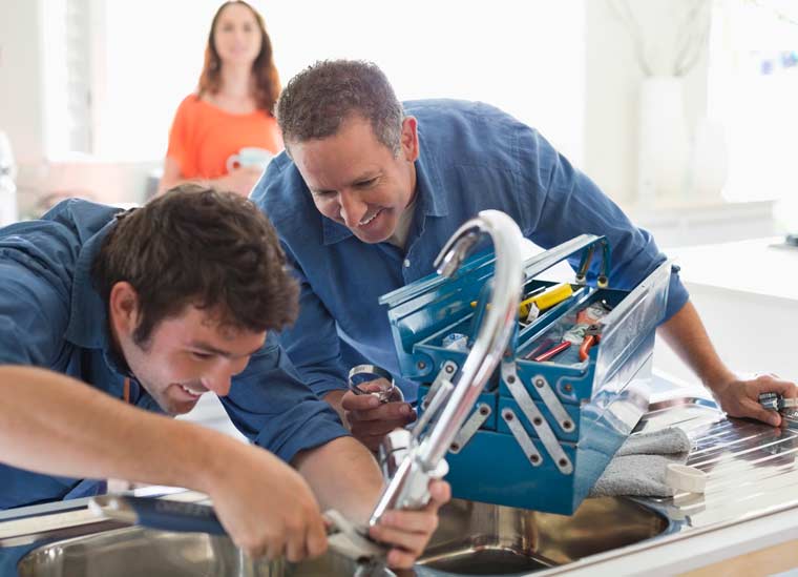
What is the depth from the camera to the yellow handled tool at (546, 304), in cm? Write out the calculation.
Opposite edges: (518, 314), (572, 287)
Real size across the line of sight ≈ 8.5 cm
Size in pixels = √((572 − 518)² + (314 − 287)²) = 60 px
Focal length ≈ 990 px
Distance from the camera = focal length × real size / size in pixels = 990 × 8.5 / 60 = 140.2 cm
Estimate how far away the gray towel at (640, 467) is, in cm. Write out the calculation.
Opposite edges: (590, 495), (686, 433)
Real size across the line of sight ≈ 15.3 cm
Size in pixels = √((686 − 590)² + (495 − 433)²) = 114 px
Distance from the camera = focal length × real size / size in pixels = 990 × 15.3 / 114 = 132.9 cm
